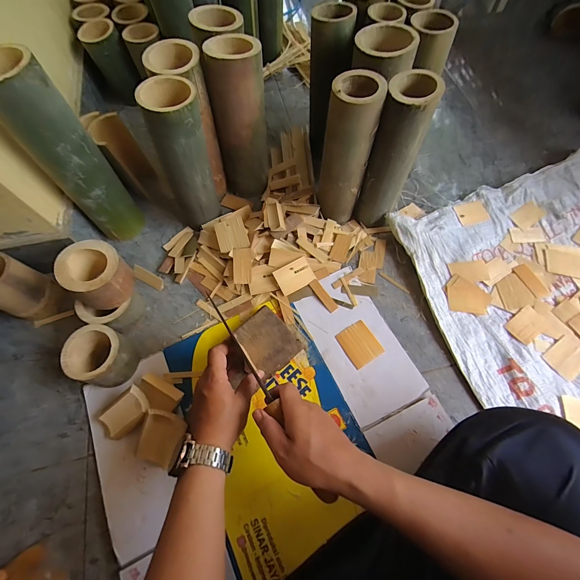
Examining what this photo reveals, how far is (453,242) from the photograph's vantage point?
0.639 meters

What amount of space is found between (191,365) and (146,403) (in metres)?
0.092

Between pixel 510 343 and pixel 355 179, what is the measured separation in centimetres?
41.5

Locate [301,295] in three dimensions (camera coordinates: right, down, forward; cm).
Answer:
(2.3, 1.1, 58.8)

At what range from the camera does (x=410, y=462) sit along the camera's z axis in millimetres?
473

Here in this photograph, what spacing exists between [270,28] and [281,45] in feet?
0.234

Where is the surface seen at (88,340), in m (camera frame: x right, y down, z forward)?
(-0.340, 0.085, 0.508)

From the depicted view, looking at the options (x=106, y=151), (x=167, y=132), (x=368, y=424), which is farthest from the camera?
(x=106, y=151)

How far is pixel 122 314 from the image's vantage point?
520mm

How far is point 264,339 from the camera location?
53.3cm

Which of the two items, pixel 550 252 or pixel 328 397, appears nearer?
pixel 328 397

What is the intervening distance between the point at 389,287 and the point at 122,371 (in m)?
0.511

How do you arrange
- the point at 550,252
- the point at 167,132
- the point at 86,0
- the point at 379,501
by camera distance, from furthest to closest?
the point at 86,0 > the point at 550,252 > the point at 167,132 > the point at 379,501

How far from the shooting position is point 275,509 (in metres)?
0.453

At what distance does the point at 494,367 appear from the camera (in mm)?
536

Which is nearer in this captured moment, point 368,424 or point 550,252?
point 368,424

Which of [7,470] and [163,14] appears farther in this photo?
[163,14]

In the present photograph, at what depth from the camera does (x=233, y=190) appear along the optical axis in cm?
70.7

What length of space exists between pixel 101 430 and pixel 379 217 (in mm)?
642

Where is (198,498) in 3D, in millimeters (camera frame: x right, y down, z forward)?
(-96, 219, 316)

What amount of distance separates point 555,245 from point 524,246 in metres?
0.063

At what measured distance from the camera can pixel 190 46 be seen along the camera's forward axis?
0.486m

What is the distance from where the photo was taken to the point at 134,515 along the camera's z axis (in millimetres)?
449
